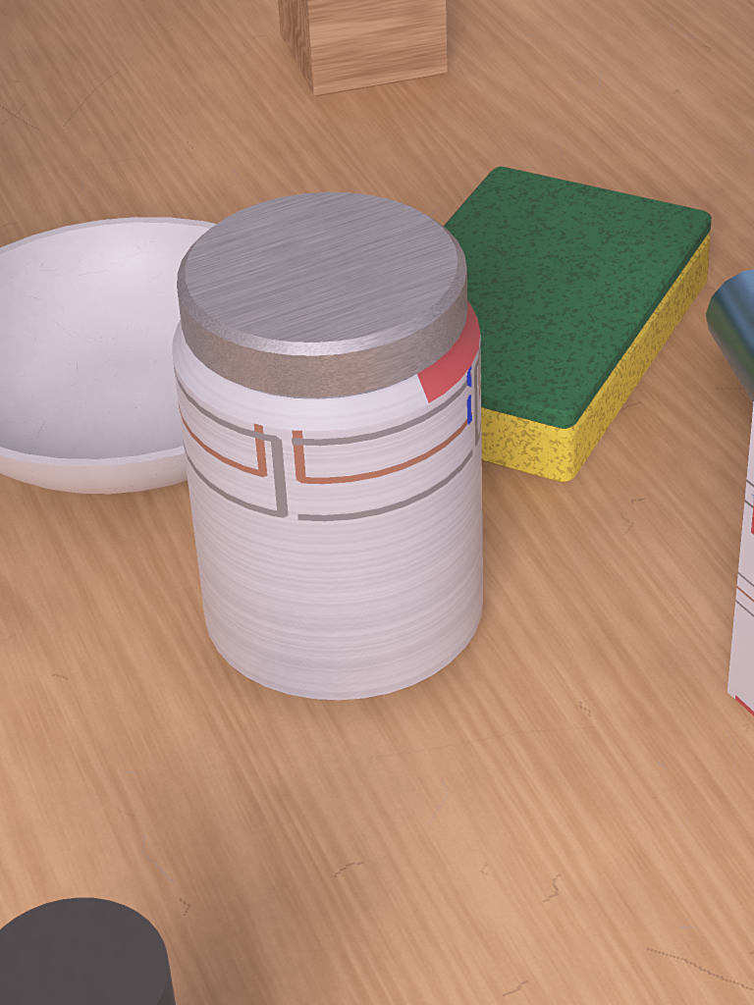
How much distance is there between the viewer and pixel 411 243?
481 millimetres

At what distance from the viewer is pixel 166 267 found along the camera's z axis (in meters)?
0.640

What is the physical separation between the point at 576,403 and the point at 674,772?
0.378 ft

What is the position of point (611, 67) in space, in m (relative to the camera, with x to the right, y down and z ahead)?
(0.084, -0.157, 0.765)

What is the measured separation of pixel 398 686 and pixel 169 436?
0.124 meters

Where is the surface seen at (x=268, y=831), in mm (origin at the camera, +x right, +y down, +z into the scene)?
(-25, 76, 490)

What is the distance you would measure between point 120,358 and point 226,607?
5.62 inches

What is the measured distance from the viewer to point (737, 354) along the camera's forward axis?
0.599 metres

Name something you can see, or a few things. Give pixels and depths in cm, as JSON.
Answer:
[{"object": "sponge", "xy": [569, 307], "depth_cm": 60.4}]

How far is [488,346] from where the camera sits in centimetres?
59.1

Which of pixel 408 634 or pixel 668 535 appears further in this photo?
pixel 668 535

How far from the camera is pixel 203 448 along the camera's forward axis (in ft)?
1.581

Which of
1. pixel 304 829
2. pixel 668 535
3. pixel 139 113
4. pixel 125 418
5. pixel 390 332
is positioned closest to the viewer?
pixel 390 332

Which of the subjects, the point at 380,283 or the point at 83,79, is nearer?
the point at 380,283

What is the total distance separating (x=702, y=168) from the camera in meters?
0.709

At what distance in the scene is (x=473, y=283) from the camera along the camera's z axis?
616 millimetres

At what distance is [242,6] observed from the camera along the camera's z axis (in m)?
0.814

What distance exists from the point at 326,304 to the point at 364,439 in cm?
3.0
